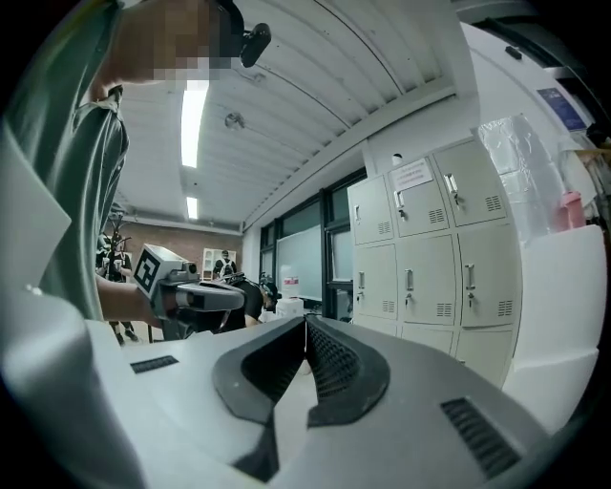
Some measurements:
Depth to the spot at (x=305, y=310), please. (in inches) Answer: Around 101.0 inches.
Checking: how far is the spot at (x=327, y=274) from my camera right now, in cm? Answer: Around 203.2 centimeters.
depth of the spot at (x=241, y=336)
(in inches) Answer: Around 2.7 inches.
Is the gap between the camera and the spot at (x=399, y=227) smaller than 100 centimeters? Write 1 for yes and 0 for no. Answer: 1
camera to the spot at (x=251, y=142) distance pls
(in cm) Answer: Around 160.8 centimeters.
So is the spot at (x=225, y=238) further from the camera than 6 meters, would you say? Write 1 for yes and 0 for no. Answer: 0
